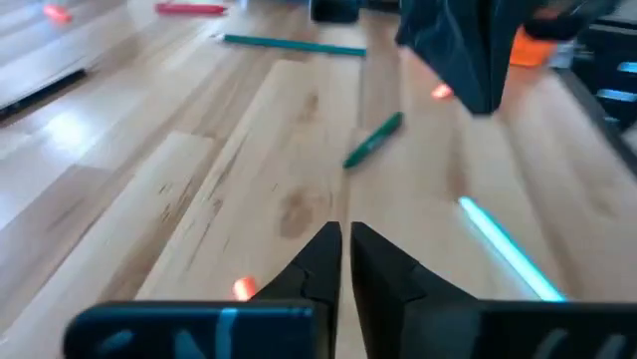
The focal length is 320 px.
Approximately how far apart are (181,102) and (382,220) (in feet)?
0.63

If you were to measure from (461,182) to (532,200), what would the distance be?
0.05m

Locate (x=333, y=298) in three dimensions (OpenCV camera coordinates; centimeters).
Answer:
(0.2, 2.2, 6.0)

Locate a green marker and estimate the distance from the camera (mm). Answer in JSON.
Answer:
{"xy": [373, 140], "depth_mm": 247}

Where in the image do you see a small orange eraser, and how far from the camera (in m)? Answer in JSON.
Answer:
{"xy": [242, 289], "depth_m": 0.158}

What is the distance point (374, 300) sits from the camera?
0.08 m

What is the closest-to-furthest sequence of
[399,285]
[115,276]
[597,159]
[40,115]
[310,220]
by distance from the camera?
1. [399,285]
2. [115,276]
3. [310,220]
4. [40,115]
5. [597,159]

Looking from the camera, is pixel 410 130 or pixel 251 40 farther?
pixel 251 40

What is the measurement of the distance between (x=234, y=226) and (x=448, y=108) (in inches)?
8.79

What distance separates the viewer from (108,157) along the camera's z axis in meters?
0.22

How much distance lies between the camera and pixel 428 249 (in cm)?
18.6

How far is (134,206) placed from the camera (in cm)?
18.9

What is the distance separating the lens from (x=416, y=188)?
0.723 feet

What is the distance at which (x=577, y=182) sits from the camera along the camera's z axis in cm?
24.0

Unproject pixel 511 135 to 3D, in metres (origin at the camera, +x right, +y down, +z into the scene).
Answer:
(0.165, -0.041, 0.277)

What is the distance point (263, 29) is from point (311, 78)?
12.7 cm

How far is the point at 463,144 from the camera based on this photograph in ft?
0.86

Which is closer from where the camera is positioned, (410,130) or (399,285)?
(399,285)

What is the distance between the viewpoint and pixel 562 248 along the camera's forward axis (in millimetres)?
195
